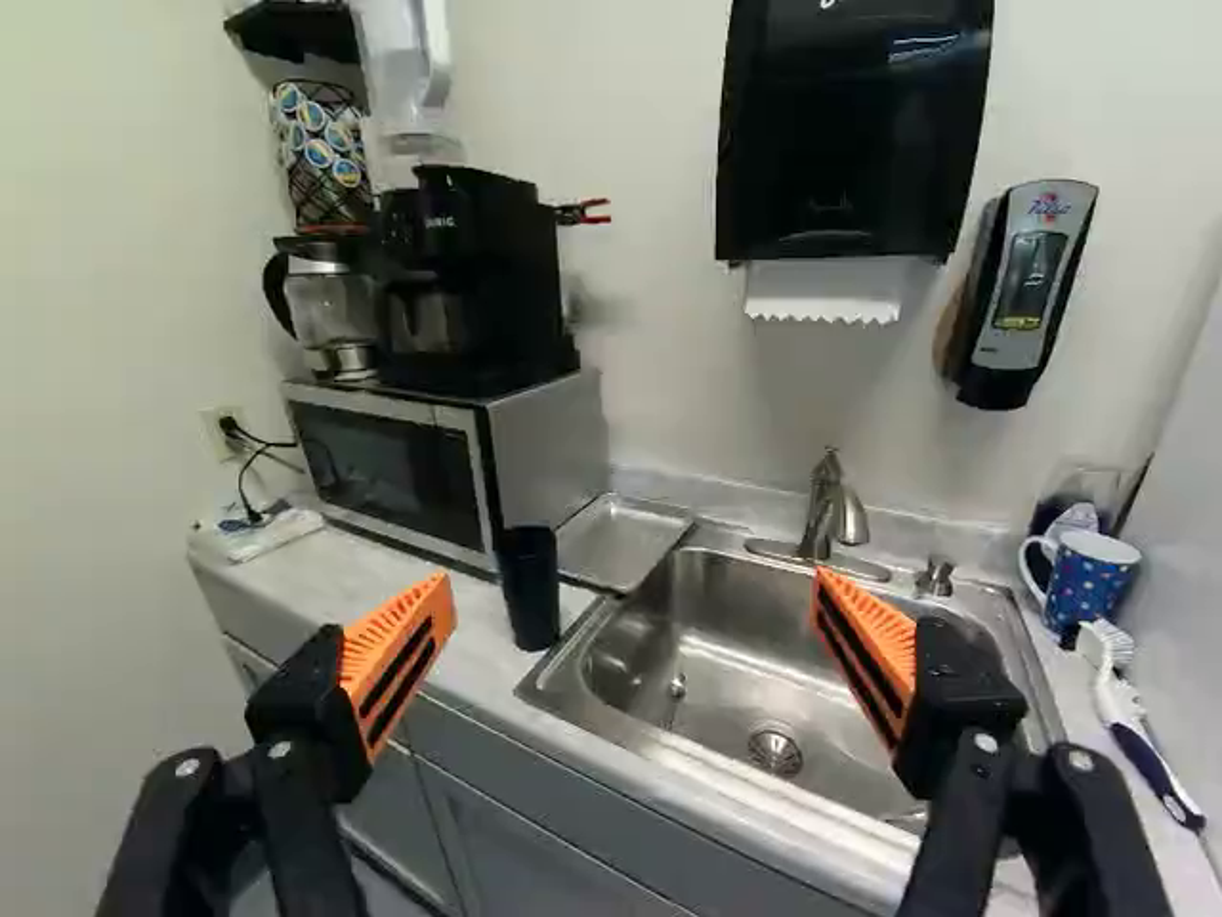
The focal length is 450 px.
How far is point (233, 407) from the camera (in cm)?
85.4
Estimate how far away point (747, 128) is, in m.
0.518
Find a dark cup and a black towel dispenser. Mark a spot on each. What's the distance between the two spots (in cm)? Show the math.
Dark cup: at (527, 585), depth: about 57.4 cm
Black towel dispenser: at (850, 134), depth: about 48.3 cm
Offset across the image: about 62.5 cm
Depth offset = 57.4 - 48.3 = 9.1 cm
Straight-line distance = sqrt(offset across the image^2 + depth offset^2) = sqrt(62.5^2 + 9.1^2) = 63.2 cm
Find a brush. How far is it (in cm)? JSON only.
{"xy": [1142, 742], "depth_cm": 45.5}
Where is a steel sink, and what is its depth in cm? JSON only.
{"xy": [766, 648], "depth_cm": 83.0}
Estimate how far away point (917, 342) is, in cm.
70.3
